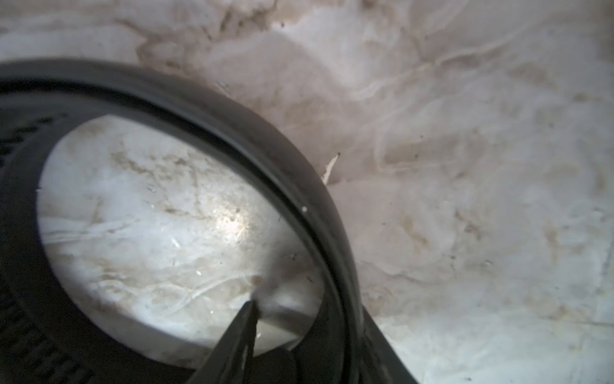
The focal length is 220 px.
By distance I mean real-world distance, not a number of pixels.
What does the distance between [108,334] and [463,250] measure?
0.166 m

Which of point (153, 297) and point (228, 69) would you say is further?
point (153, 297)

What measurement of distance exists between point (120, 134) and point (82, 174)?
23 millimetres

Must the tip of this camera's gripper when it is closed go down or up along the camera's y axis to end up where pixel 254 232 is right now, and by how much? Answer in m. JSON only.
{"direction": "up", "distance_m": 0.035}

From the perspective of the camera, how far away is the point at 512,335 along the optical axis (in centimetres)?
9.8

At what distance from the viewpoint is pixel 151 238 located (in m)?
0.087

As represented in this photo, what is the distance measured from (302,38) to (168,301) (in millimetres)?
113

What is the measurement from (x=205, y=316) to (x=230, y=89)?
9.3cm

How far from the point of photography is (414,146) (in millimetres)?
74

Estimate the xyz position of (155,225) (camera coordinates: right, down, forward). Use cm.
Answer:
(-5.8, 1.3, 8.5)

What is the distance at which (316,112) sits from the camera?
0.233 feet

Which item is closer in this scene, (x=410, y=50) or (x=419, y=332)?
(x=410, y=50)

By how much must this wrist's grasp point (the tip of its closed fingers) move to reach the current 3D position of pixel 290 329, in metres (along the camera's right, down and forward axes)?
(-0.006, 0.010, 0.005)

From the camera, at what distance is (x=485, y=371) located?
4.16 inches

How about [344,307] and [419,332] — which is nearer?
[344,307]

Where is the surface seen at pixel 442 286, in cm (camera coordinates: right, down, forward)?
(5.9, 3.8, 9.1)

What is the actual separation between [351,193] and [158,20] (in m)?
0.079

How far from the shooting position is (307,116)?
7.1 centimetres

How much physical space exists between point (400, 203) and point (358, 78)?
0.044 m

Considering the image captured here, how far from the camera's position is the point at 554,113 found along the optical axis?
69 millimetres

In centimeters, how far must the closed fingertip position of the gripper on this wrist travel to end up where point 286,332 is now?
1.5

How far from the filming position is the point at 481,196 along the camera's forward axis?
3.09 inches

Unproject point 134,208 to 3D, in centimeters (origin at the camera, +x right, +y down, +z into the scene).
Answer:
(-6.5, 0.6, 8.3)

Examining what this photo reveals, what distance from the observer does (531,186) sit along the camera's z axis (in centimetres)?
7.7

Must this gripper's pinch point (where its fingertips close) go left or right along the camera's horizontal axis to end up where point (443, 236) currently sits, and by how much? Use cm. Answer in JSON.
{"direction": "right", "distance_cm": 5.5}
